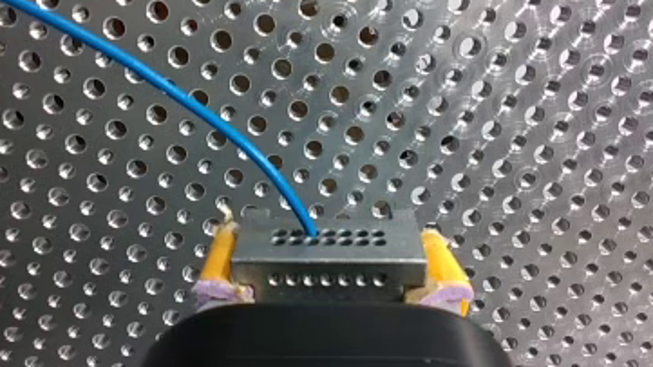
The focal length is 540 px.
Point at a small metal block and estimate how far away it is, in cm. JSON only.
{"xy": [359, 263], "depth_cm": 11.1}
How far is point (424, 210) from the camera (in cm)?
26.6
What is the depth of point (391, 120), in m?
0.255
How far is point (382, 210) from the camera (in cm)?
26.9
